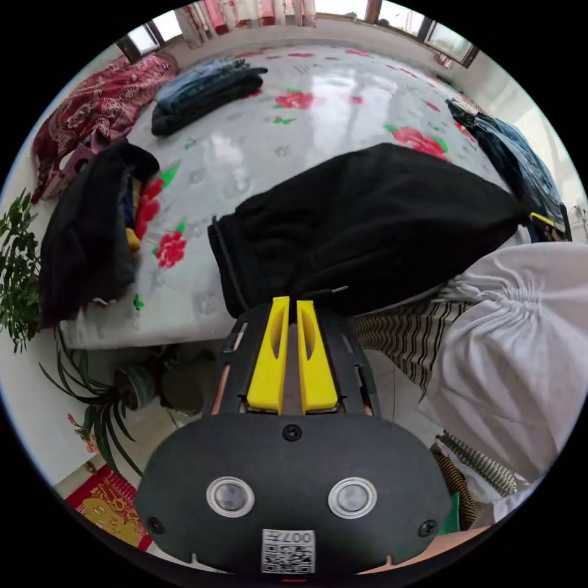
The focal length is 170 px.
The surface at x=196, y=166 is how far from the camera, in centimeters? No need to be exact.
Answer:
36 cm.
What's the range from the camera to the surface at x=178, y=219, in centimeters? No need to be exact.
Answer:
36 cm.
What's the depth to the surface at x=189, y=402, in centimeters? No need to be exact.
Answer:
94 cm.
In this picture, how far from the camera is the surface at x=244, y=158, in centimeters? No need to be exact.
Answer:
36 cm.
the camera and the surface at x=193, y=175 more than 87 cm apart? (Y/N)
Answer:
N.
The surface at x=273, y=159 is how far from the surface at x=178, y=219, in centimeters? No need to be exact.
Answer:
29 cm.
